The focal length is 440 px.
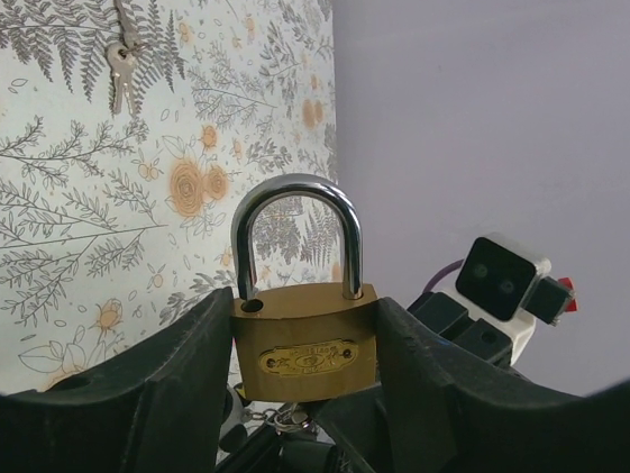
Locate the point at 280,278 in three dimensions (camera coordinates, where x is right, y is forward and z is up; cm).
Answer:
(-3.9, 49.3, -4.7)

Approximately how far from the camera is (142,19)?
30.3 centimetres

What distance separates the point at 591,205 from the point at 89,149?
61.4 cm

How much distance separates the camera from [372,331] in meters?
0.146

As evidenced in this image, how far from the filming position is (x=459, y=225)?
0.661 metres

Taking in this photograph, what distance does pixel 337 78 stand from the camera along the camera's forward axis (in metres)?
0.710

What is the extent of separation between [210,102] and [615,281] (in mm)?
571

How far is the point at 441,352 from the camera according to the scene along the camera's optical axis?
9.3 centimetres

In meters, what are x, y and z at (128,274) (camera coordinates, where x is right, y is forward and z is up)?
(-0.121, 0.284, -0.025)

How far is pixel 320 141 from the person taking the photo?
2.035 feet

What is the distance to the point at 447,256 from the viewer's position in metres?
0.669

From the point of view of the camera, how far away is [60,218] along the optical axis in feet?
0.785

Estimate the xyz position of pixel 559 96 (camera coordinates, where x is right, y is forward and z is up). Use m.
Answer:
(0.336, 0.610, 0.192)

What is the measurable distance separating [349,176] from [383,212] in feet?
0.260

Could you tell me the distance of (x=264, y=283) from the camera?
45.8cm

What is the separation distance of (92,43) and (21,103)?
66 millimetres

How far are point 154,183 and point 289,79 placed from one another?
277 mm

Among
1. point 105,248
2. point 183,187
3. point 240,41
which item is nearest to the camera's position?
point 105,248

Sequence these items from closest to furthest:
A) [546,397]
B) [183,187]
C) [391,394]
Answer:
1. [546,397]
2. [391,394]
3. [183,187]

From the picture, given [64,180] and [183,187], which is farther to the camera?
[183,187]

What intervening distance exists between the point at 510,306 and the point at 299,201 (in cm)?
33.0

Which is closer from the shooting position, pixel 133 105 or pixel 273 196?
pixel 273 196

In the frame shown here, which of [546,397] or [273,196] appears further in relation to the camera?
[273,196]
